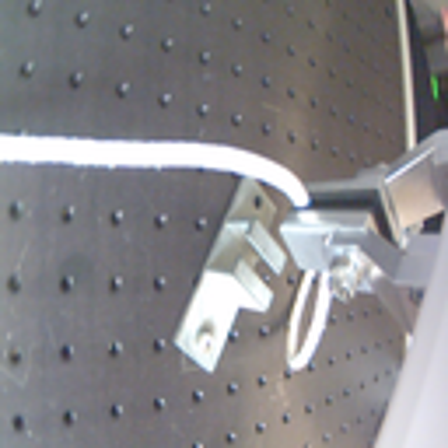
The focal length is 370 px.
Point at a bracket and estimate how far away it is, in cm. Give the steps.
Position in the image: (229, 281)
Edges: (208, 266), (272, 294)
Span in pixels = sqrt((272 - 208)^2 + (294 - 266)^2) = 70 px
Real span ≈ 3.7 cm
Distance = focal length * real span / span in pixels = 370 * 3.7 / 70 = 19.6 cm
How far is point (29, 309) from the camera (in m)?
0.152
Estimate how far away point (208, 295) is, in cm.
20.6
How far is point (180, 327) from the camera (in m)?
0.198
